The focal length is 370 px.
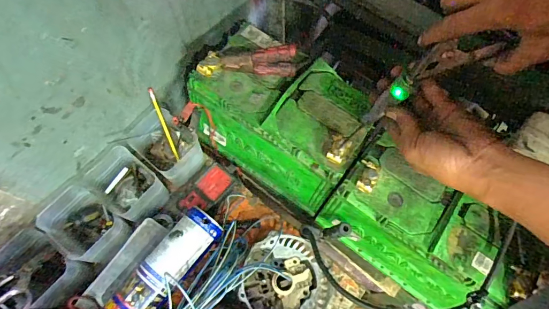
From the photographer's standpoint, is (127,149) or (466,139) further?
(127,149)

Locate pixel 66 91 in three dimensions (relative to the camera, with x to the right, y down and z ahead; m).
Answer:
(-0.273, -0.083, 0.481)

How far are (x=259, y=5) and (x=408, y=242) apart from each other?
0.539 m

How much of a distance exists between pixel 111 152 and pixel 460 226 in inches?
22.51

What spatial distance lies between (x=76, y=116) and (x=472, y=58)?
1.666 ft

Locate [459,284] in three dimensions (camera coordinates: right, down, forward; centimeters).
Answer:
(27.0, 18.9, 53.3)

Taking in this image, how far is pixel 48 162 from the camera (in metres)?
0.546

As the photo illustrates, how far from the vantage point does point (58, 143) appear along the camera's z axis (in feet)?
1.741

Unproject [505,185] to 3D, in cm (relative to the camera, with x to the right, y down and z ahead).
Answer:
(21.6, 2.9, 34.2)

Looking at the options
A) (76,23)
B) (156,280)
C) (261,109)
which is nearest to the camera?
(76,23)

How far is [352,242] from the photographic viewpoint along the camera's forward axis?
0.700 m

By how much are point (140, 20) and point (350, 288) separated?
532 mm

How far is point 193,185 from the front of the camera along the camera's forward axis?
65.9 centimetres

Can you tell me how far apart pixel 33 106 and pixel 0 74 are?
0.061 m

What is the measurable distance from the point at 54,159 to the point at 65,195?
3.55 inches

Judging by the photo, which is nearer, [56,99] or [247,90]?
[56,99]

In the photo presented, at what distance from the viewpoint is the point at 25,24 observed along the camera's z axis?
395 mm

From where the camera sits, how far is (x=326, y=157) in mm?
559

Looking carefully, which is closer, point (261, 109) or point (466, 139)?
point (466, 139)

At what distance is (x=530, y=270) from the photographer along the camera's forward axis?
504 millimetres

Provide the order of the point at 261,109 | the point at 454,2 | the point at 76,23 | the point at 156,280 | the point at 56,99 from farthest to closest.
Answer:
the point at 261,109, the point at 156,280, the point at 56,99, the point at 76,23, the point at 454,2

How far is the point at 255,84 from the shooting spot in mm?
609

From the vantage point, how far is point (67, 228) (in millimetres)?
613
